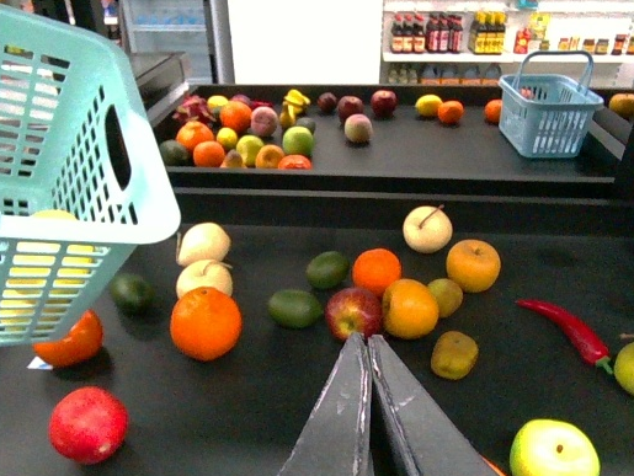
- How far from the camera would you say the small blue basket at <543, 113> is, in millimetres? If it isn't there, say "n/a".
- Around 1282 millimeters
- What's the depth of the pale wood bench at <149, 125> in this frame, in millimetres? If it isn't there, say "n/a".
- n/a
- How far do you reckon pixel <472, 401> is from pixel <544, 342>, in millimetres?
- Around 168 millimeters
